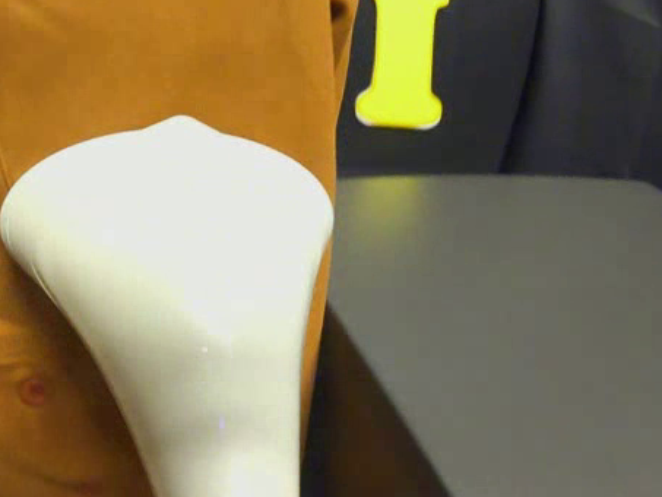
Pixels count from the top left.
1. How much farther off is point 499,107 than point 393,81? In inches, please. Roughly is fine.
5 in
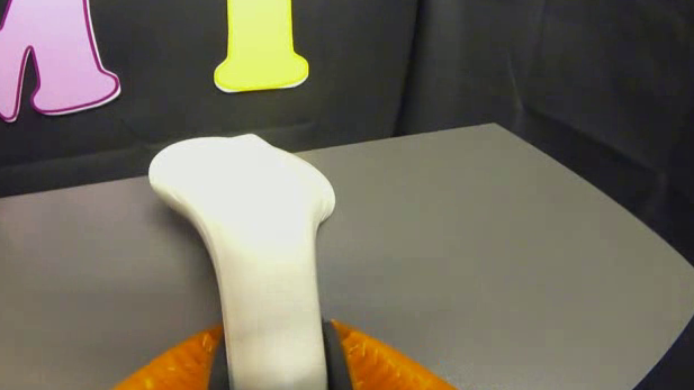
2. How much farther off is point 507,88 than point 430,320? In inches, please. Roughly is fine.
20 in
